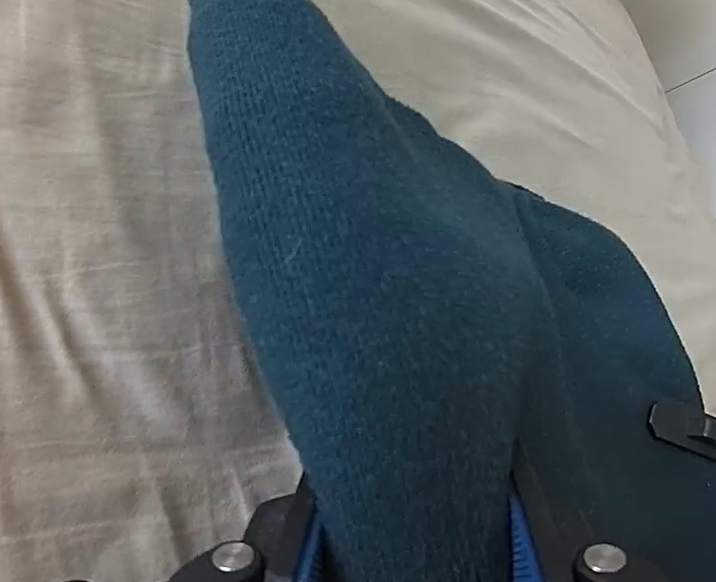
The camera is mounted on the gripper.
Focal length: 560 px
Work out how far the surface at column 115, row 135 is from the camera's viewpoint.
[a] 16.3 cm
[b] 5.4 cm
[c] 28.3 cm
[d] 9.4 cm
a
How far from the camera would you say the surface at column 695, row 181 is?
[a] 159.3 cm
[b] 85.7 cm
b
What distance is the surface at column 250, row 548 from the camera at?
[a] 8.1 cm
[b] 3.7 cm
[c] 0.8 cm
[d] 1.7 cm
a
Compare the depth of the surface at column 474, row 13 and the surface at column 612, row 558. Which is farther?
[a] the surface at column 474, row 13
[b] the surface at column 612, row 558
a
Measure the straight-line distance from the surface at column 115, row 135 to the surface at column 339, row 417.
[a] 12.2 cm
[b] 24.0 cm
a
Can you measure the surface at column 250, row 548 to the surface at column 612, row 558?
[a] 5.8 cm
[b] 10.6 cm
a
